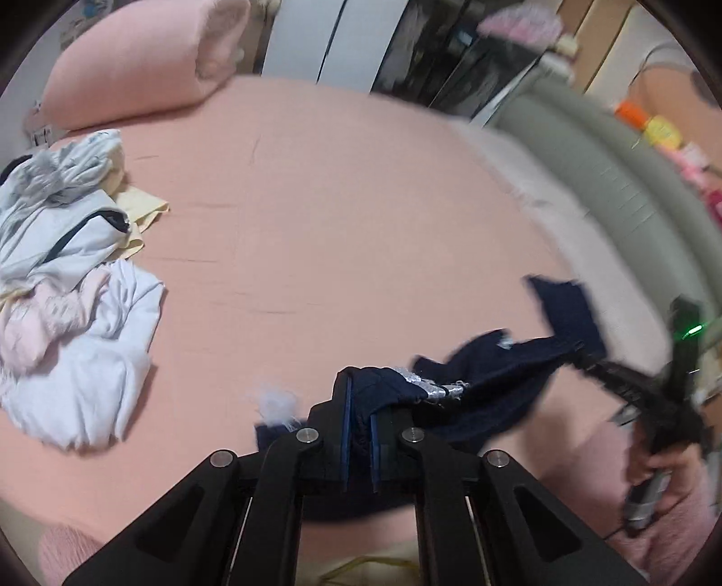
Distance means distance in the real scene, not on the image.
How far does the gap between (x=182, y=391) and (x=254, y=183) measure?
330 mm

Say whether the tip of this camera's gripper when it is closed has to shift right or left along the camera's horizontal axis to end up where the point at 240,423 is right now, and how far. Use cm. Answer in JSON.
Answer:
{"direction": "left", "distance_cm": 10.4}

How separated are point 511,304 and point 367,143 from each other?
49.8 centimetres

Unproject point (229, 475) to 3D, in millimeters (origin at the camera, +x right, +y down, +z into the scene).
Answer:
(-35, 46, 60)

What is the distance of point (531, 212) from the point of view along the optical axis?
2.282 feet

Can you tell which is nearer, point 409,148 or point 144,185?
point 144,185

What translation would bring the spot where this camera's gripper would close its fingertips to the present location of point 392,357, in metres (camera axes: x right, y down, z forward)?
(0.037, 0.021, 0.169)

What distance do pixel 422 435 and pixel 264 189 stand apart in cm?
41.9

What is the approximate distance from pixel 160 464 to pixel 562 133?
1.53 meters

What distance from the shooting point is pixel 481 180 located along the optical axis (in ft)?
2.32

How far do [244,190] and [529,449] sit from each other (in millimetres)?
552

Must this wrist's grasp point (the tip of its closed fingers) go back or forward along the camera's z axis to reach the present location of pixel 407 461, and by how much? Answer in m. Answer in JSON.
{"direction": "back", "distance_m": 0.058}

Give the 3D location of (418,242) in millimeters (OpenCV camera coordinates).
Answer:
(94, -103, 428)

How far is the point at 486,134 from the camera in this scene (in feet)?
3.24

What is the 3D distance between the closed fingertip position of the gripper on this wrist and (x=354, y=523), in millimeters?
168

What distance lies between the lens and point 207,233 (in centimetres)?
31.5

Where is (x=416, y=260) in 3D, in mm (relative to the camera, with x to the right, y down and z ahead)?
(84, -68, 401)

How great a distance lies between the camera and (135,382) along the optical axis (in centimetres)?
18.1

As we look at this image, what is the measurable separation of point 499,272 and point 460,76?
187.6cm

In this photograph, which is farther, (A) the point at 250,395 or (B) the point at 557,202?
(B) the point at 557,202

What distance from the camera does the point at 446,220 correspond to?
0.50 m

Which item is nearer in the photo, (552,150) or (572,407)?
(572,407)

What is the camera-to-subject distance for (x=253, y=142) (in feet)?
1.54

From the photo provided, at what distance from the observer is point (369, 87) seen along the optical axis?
55.89 inches

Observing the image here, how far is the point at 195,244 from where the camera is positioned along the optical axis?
301 millimetres

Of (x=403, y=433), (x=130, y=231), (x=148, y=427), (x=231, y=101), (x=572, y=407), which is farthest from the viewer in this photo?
(x=231, y=101)

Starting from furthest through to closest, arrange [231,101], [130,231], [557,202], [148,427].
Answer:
[557,202] → [231,101] → [130,231] → [148,427]
